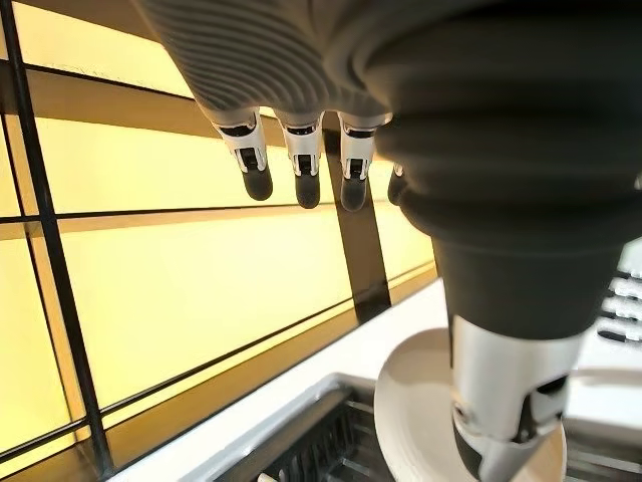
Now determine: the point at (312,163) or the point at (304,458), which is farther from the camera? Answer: The point at (304,458) lies farther out.
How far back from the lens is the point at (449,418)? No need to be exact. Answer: About 36 centimeters from the camera.
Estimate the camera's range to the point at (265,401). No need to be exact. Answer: Somewhere near 50 centimeters.
